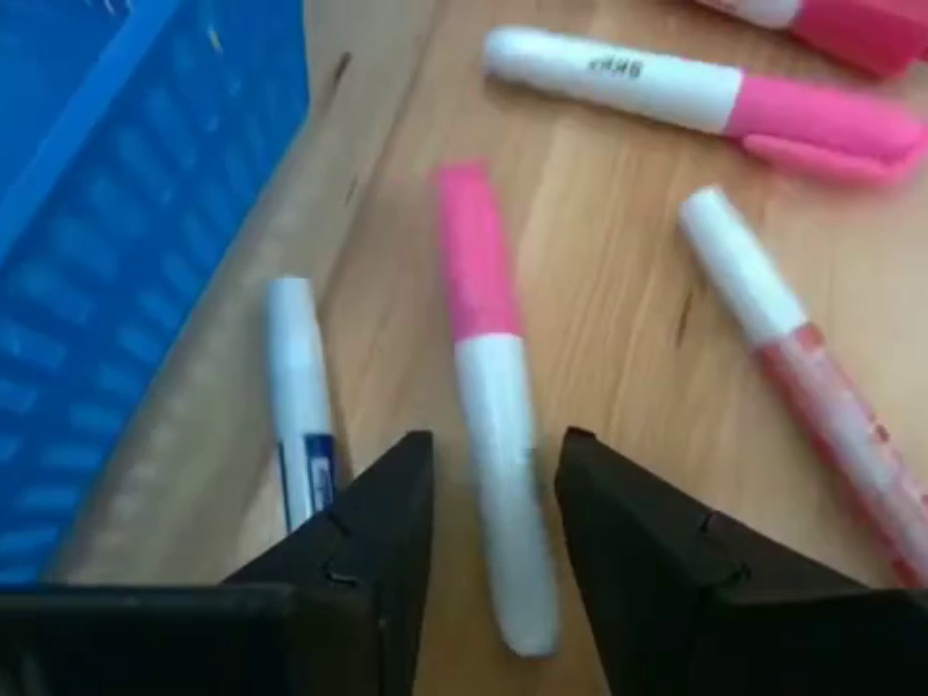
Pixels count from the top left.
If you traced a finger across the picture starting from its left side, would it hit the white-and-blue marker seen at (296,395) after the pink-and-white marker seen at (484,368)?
no
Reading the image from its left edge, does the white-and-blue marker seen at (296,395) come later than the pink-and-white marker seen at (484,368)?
no
